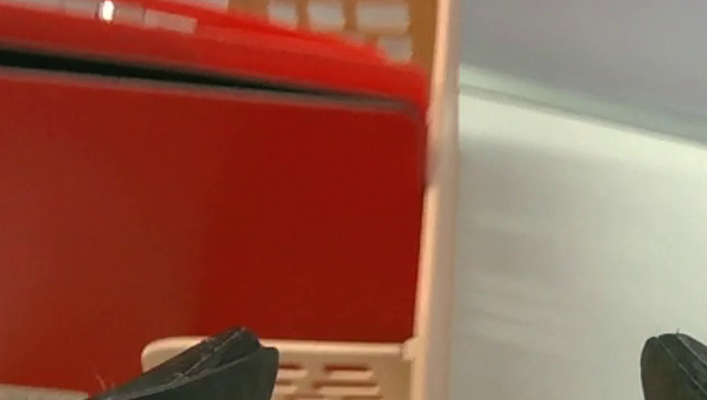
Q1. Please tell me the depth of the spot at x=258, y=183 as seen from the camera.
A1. 24.6 centimeters

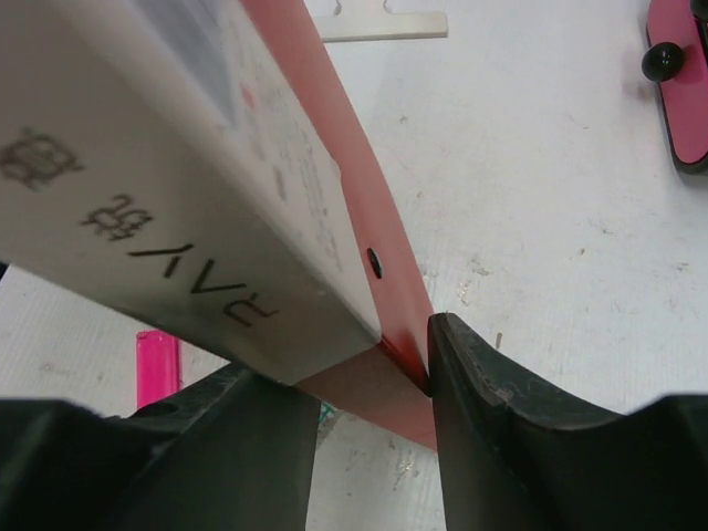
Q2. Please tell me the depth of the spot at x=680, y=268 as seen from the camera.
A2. 34.5 centimeters

